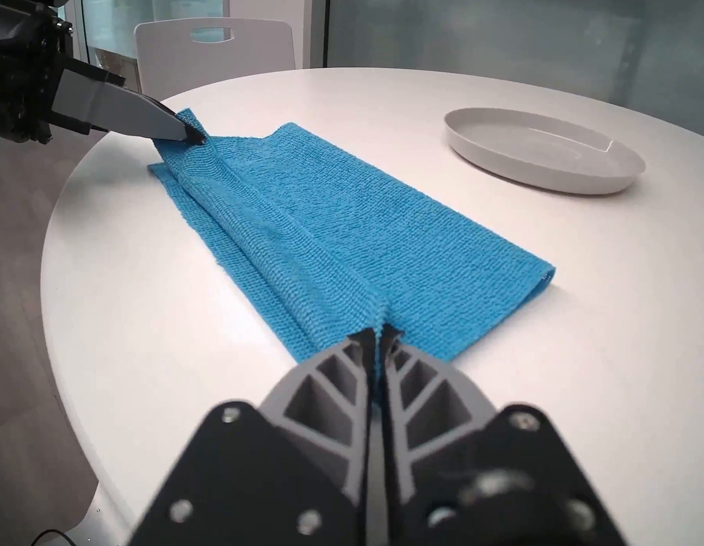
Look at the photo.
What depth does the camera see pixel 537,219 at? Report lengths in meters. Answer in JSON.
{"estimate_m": 0.232}

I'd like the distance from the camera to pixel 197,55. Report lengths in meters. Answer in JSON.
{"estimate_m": 0.890}

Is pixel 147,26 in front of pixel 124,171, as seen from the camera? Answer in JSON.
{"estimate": false}

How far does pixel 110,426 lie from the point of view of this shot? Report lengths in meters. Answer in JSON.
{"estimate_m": 0.110}

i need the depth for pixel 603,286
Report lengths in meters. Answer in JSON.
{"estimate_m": 0.179}

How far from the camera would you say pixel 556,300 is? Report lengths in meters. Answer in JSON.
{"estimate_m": 0.169}

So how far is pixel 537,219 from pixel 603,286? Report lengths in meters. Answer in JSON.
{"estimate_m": 0.068}

